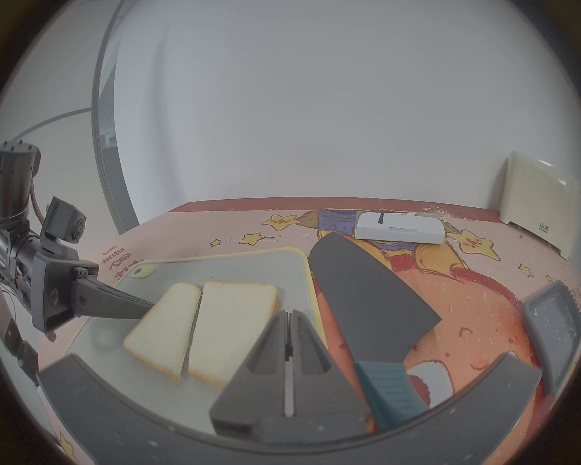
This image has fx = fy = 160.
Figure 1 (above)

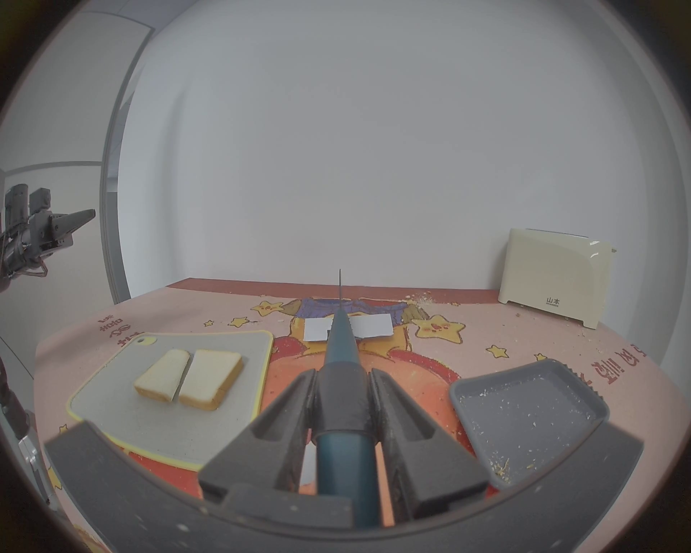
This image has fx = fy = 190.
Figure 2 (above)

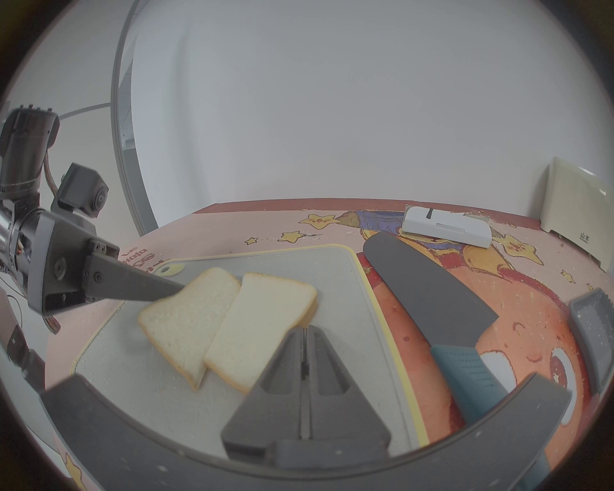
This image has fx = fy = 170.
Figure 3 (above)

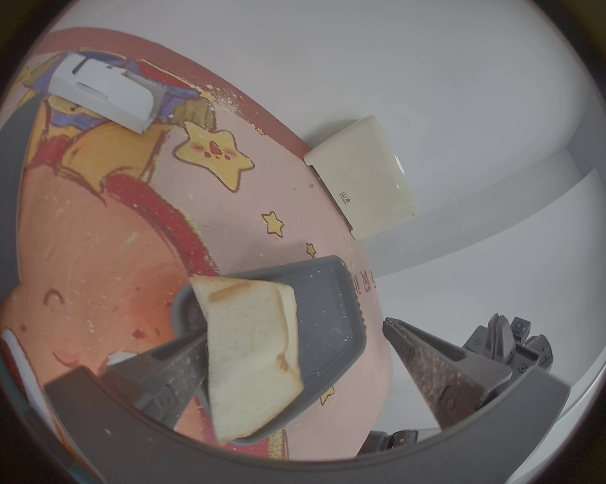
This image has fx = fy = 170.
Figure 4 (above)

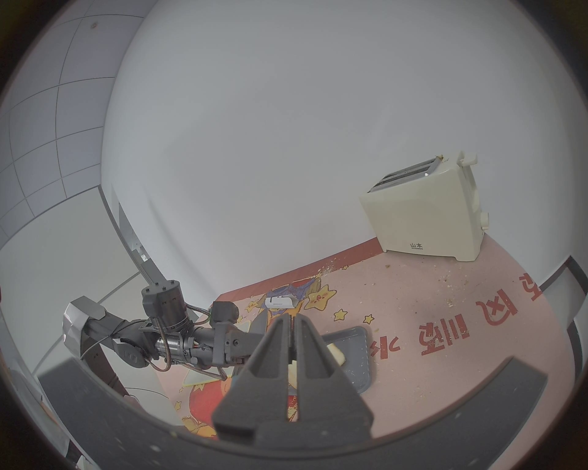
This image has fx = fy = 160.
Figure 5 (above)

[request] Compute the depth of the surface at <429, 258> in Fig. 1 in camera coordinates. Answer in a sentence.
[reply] Measured from the camera, the surface at <429, 258> in Fig. 1 is 14 centimetres away.
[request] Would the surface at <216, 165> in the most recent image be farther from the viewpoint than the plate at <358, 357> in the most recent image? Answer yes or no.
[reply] yes
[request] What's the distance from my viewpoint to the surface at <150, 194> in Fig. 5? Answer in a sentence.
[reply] From the lens, the surface at <150, 194> in Fig. 5 is about 82 centimetres away.
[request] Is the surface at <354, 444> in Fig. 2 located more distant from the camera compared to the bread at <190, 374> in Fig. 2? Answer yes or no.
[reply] no
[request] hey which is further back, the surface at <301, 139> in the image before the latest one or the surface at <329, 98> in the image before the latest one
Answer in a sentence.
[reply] Between the surface at <301, 139> in the image before the latest one and the surface at <329, 98> in the image before the latest one, the more distant from the lens is the surface at <301, 139> in the image before the latest one.
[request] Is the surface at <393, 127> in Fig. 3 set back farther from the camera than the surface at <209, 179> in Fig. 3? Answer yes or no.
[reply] no
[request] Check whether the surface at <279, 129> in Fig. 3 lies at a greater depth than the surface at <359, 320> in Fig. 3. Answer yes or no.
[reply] yes
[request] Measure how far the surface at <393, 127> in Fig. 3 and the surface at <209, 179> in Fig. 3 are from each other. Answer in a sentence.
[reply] Measured point to point, the surface at <393, 127> in Fig. 3 and the surface at <209, 179> in Fig. 3 are 62 centimetres apart.
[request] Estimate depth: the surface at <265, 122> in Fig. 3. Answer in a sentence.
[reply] Relative to the camera, the surface at <265, 122> in Fig. 3 sits at a depth of 38 centimetres.
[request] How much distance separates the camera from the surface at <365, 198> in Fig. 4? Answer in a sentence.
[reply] The estimated depth of the surface at <365, 198> in Fig. 4 from the camera is 31 centimetres.
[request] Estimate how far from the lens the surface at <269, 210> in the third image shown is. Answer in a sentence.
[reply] The distance from the camera to the surface at <269, 210> in the third image shown is 37 centimetres.
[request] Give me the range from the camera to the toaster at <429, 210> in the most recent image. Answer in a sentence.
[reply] Seen from the camera, the toaster at <429, 210> in the most recent image lies at a depth of 21 centimetres.
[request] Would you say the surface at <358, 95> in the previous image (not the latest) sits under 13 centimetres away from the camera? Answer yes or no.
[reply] no
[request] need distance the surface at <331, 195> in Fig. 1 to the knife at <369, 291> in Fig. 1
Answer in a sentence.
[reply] The real-world distance between the surface at <331, 195> in Fig. 1 and the knife at <369, 291> in Fig. 1 is approximately 31 centimetres.
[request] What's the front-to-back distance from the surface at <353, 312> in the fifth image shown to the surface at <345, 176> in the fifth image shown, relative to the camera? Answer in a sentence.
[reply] Along the viewing axis, the surface at <345, 176> in the fifth image shown lies beyond the surface at <353, 312> in the fifth image shown by 14 centimetres.
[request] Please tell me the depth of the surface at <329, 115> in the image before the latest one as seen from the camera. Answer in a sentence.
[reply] Seen from the camera, the surface at <329, 115> in the image before the latest one lies at a depth of 28 centimetres.
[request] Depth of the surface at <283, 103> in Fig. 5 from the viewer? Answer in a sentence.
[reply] The camera is separated from the surface at <283, 103> in Fig. 5 by 37 centimetres.
